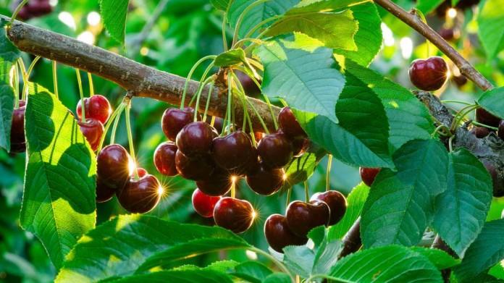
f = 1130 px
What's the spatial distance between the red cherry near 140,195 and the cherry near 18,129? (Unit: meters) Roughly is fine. Around 0.07 meters, point to point.
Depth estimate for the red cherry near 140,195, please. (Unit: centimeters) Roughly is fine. Its depth is about 60 centimeters.
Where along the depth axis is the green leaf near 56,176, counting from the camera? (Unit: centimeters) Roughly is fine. It's roughly 58 centimeters from the lens.
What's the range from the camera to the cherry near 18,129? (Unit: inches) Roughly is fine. I'd say 24 inches.
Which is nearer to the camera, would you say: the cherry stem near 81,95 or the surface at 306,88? The surface at 306,88 is in front.
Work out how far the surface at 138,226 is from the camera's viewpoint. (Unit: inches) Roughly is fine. Maybe 20 inches.
